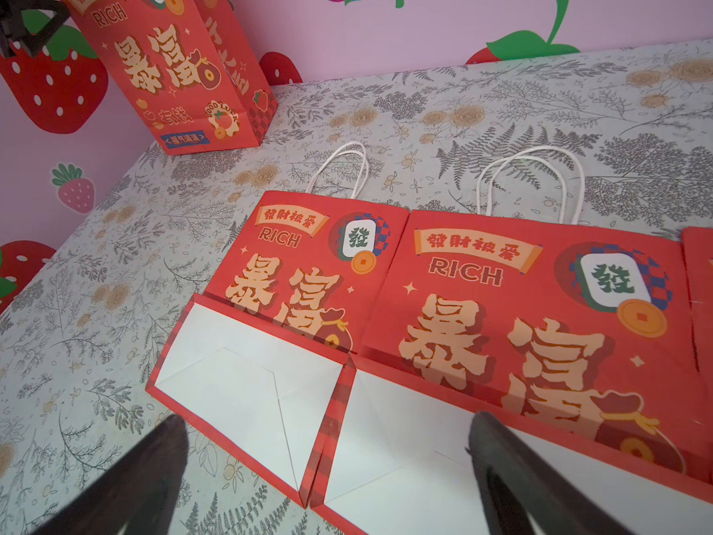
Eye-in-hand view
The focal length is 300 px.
- How far back is the spot at <201, 417> relative to the spot at <495, 458>, as seen by the camera? Round it. Use a full sentence.
- Behind the spot at <495, 458>, at a greater camera distance, sits the spot at <201, 417>, by 19 cm.
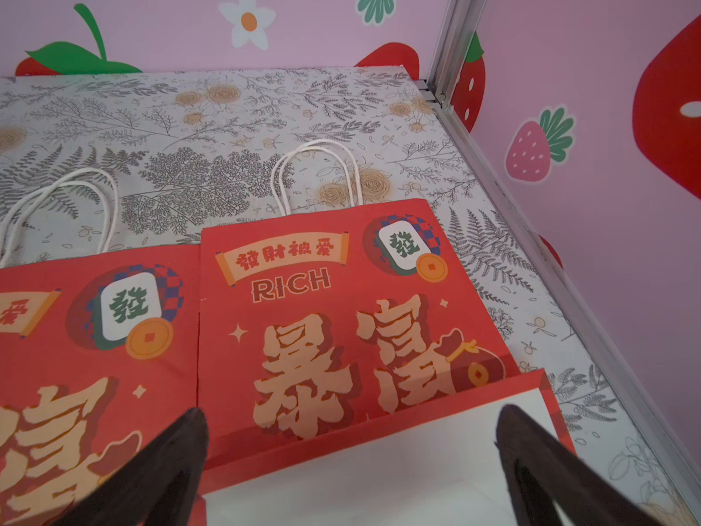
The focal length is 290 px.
- How far back is the spot at <599, 157> relative to the spot at <164, 356>, as seen by the camera? Round it. Use a full sentence.
- Behind the spot at <164, 356>, at a greater camera distance, sits the spot at <599, 157>, by 5 cm.
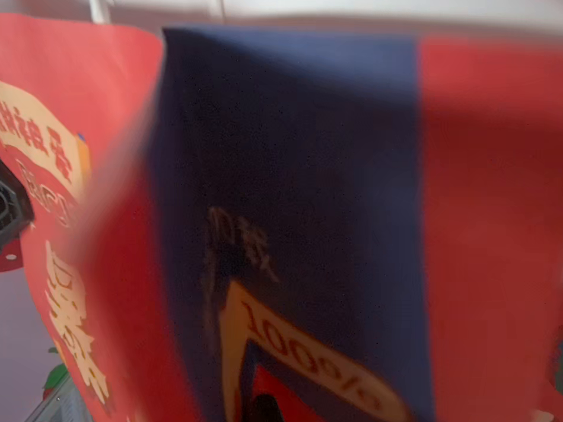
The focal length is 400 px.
- How far back is the spot at <31, 322> relative to the spot at <548, 384>, as seen by the camera? Round it. Use a full sentence.
- Behind the spot at <548, 384>, at a greater camera distance, sits the spot at <31, 322>, by 34 cm.
